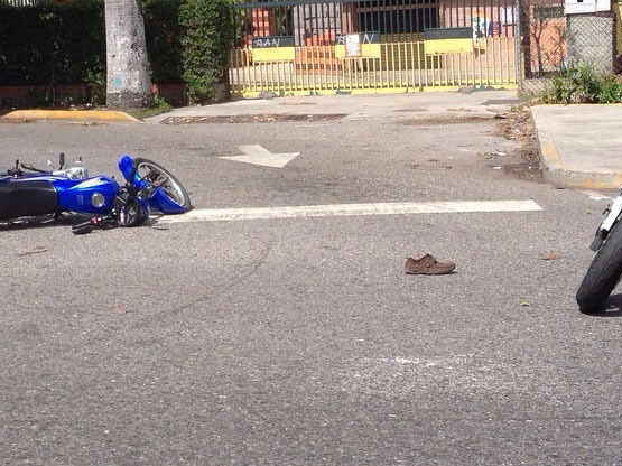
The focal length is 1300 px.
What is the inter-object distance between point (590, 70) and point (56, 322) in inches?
521

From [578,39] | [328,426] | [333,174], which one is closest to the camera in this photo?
[328,426]

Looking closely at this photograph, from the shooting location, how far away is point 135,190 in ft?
31.7

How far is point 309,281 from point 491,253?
1.39 m

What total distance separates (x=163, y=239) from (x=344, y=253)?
1.43m

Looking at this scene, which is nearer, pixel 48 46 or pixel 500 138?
pixel 500 138

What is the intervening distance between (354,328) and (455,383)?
3.60 feet

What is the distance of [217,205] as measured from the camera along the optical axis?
35.3ft

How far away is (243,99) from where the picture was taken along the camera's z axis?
2250cm

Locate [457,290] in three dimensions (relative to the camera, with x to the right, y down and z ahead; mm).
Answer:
(841, 330, 7538)

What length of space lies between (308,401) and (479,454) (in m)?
0.91

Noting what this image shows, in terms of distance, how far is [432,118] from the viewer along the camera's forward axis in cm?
1782

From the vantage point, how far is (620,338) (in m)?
6.38

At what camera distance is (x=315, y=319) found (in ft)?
22.7

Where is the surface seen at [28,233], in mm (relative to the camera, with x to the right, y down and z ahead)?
(-2120, 5, 9623)

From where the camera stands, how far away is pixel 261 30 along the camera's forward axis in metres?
23.2

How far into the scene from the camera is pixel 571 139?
13867 mm

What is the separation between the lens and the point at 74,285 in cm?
781

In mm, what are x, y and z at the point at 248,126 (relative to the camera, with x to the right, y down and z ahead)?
(-876, -1492, 17985)

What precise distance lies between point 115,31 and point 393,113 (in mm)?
4570

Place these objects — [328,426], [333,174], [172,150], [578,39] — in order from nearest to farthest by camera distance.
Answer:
1. [328,426]
2. [333,174]
3. [172,150]
4. [578,39]

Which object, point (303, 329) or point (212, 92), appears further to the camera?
point (212, 92)

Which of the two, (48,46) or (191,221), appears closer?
(191,221)
